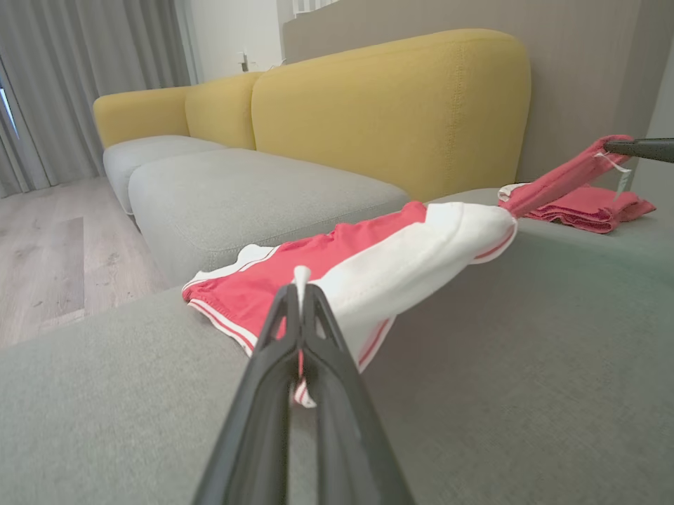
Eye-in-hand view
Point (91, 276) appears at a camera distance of 122 cm.
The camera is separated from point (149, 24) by 287 cm.
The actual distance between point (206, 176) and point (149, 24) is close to 288 cm.
